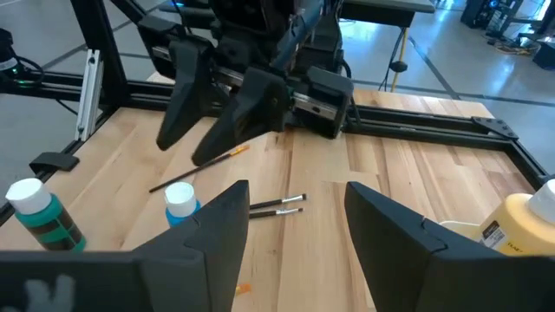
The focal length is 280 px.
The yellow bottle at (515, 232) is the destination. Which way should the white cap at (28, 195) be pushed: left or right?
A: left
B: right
B
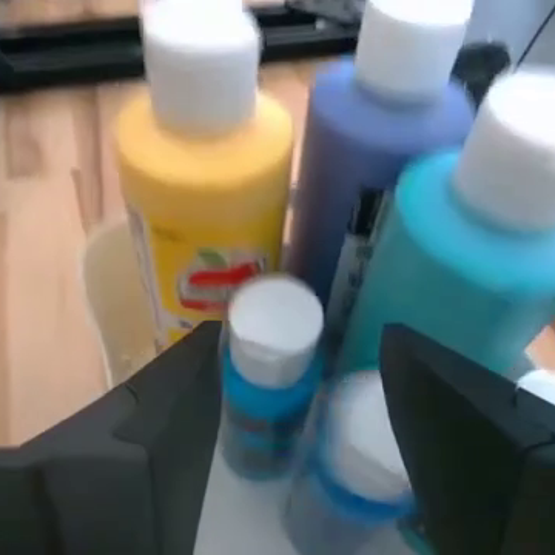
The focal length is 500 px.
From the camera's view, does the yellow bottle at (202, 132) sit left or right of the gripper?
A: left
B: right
A
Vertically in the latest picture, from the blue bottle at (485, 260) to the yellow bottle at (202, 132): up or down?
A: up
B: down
A
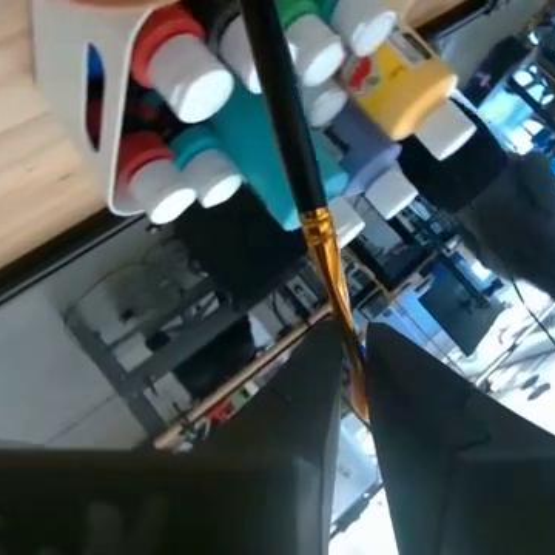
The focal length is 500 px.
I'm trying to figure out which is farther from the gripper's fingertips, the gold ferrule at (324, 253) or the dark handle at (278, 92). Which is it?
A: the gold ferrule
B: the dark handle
B
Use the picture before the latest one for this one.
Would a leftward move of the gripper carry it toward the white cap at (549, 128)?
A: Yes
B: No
B
